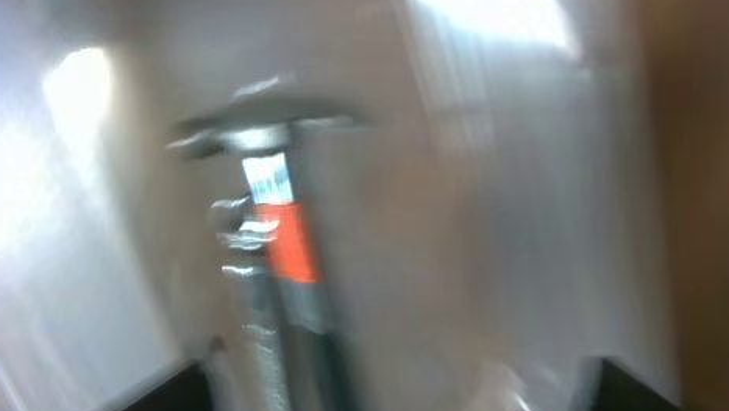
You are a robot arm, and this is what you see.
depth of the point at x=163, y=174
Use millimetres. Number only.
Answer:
231
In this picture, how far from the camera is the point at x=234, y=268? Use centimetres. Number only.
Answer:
24.2
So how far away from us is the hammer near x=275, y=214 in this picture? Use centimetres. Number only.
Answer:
23.8
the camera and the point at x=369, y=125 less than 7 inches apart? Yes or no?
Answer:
No
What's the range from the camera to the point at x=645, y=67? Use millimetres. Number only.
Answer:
243
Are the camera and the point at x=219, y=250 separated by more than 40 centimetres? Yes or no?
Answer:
No
